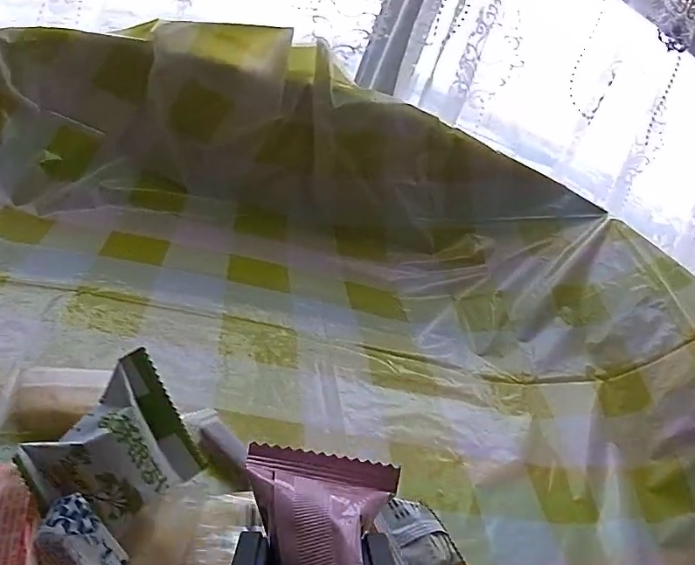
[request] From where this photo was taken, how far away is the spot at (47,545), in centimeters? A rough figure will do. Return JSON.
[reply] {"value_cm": 14}
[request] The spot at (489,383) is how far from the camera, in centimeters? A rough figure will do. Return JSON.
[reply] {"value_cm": 45}
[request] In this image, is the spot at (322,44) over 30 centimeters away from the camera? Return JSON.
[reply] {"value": true}
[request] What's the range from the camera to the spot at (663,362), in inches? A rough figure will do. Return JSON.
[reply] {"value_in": 18}
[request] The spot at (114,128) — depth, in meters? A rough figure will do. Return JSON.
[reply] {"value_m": 0.52}
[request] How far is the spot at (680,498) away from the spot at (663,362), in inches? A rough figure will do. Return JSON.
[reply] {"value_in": 5}
